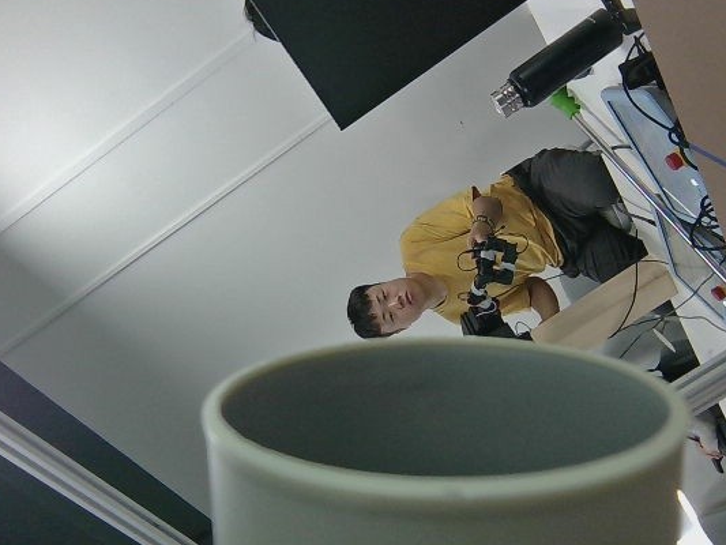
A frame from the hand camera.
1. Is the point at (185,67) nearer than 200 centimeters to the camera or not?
No
